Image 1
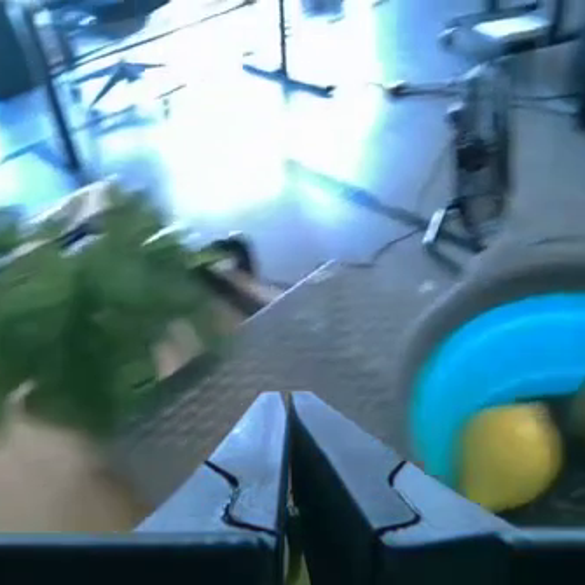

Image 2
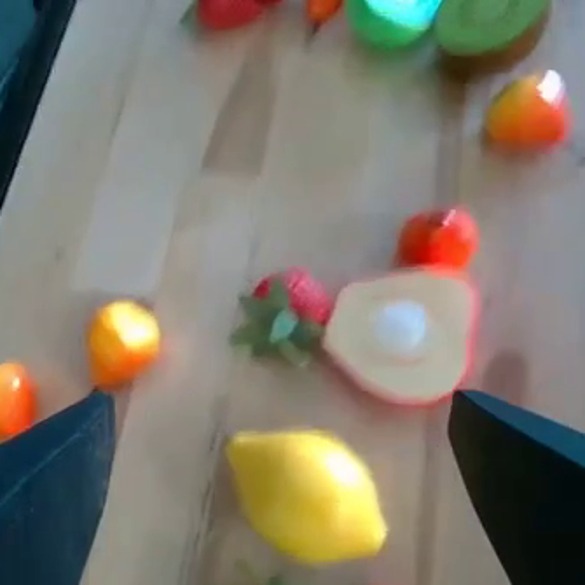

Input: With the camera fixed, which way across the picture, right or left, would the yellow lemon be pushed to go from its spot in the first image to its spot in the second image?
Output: Left
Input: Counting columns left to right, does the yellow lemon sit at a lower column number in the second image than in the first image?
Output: Yes
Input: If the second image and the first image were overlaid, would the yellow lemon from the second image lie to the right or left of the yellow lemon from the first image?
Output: Left
